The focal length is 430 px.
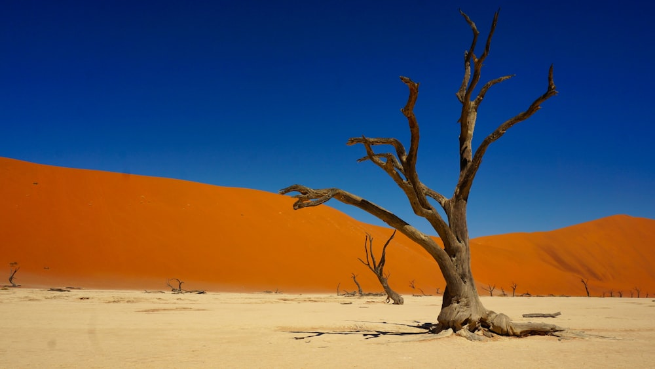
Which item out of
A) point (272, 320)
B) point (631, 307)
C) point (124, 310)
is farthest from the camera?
point (631, 307)

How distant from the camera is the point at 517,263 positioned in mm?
61469

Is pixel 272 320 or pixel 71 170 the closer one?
pixel 272 320

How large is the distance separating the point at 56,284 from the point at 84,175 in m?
21.9

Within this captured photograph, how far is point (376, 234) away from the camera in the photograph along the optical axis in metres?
58.2

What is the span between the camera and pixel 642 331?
8781 mm

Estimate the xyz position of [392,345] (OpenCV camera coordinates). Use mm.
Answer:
(1021, 2515, 6789)

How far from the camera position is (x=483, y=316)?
24.8ft

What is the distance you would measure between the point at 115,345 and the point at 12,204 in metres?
39.0

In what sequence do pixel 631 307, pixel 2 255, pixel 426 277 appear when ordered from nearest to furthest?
pixel 631 307 < pixel 2 255 < pixel 426 277

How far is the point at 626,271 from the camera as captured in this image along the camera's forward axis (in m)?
59.8

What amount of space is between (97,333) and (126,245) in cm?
3140

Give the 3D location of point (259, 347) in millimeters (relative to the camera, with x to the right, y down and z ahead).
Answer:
(-1050, 2503, 6648)

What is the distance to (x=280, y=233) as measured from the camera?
4625cm

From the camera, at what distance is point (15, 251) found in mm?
31922

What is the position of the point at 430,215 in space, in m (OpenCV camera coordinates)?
(1.86, 0.56, 7.87)

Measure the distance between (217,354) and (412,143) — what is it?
15.4ft

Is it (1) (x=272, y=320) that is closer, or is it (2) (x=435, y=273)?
(1) (x=272, y=320)

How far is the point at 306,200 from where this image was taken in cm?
814

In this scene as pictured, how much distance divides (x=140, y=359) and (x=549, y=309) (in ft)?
51.8

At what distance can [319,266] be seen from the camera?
135 ft

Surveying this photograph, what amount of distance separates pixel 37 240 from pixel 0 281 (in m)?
7.59

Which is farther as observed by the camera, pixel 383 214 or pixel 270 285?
pixel 270 285
